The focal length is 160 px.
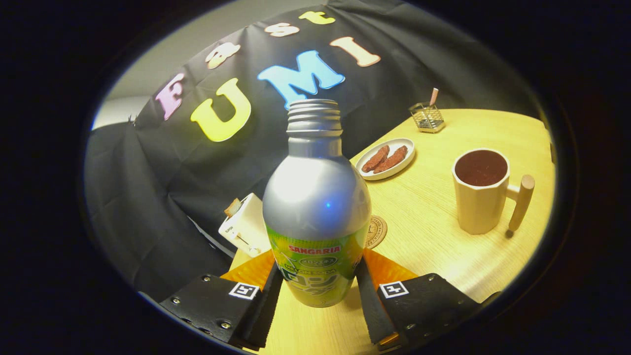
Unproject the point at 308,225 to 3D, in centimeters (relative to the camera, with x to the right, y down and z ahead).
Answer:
(-0.6, 2.2, 7.2)

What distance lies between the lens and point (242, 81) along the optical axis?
21.28 inches

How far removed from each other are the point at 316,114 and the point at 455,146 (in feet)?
1.41

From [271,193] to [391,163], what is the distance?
41.1 cm

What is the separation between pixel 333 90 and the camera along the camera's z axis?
2.007 feet

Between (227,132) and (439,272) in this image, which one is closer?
(439,272)

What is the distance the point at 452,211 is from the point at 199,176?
91.6cm

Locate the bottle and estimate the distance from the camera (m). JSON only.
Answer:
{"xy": [316, 212], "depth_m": 0.072}

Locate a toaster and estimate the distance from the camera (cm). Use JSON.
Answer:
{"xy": [245, 226], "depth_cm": 36.8}

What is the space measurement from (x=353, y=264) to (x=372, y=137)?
714 millimetres

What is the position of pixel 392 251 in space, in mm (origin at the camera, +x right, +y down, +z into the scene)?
(111, 119, 212)

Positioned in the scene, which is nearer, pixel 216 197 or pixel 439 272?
pixel 439 272

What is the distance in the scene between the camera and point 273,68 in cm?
54.2

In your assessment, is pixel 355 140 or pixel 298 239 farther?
pixel 355 140

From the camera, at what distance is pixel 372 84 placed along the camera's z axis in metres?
0.61

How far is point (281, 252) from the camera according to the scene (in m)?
0.09

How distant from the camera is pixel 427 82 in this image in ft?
2.01

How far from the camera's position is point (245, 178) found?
0.67 m

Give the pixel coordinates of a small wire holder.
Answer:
(427,118)

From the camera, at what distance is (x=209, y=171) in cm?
63.0
